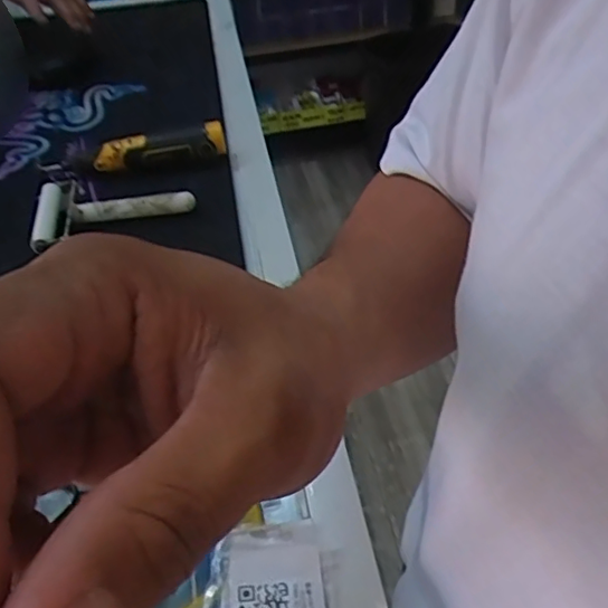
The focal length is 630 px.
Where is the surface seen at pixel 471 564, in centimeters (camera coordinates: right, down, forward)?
(6.4, 10.1, 24.3)

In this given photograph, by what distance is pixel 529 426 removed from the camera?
0.631 ft

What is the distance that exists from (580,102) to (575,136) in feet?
0.035

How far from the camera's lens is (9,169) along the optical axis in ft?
1.860

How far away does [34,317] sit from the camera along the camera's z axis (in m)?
0.115

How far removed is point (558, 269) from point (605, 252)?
1.6 centimetres

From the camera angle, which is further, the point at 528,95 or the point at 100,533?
the point at 528,95

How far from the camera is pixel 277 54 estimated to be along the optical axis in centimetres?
230.0

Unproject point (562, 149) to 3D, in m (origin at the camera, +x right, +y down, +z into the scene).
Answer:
(0.078, -0.047, 0.190)

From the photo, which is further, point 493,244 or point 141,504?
point 493,244

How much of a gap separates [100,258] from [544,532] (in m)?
0.157

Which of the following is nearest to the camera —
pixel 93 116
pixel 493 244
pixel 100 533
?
pixel 100 533

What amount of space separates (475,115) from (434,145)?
0.141 feet

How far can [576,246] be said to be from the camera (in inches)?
6.98

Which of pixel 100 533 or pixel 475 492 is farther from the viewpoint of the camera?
pixel 475 492

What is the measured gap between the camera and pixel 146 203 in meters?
0.490

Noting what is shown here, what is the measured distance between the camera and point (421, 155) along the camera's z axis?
343mm

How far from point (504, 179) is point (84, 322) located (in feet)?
0.507

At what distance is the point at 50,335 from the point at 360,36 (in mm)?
2416

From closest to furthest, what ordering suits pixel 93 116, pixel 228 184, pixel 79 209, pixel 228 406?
pixel 228 406
pixel 79 209
pixel 228 184
pixel 93 116

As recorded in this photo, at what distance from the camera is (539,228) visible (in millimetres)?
192

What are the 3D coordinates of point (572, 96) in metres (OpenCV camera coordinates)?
(0.081, -0.063, 0.191)

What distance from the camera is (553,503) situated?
0.625ft
